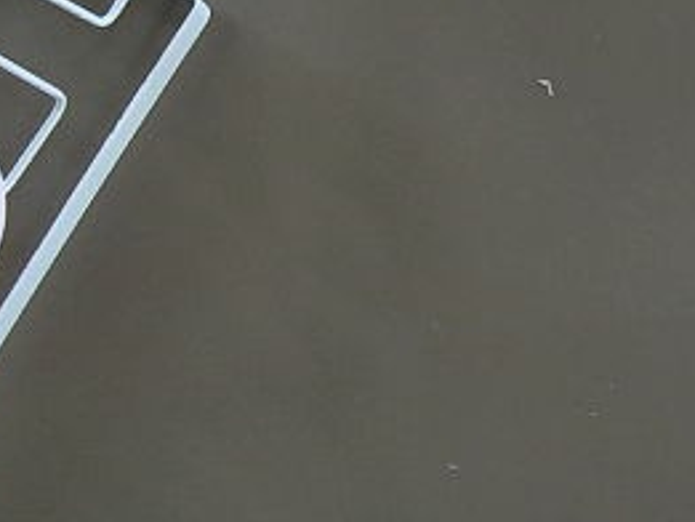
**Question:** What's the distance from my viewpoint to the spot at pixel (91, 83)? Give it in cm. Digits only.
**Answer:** 46.8

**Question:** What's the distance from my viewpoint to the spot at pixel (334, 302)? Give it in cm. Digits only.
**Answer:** 44.5

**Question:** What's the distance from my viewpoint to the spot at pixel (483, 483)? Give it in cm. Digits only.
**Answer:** 42.9

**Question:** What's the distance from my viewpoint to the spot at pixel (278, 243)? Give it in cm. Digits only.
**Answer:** 45.1

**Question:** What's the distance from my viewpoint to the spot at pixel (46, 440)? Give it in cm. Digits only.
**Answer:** 45.6

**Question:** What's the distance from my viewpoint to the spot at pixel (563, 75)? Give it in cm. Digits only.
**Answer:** 44.1

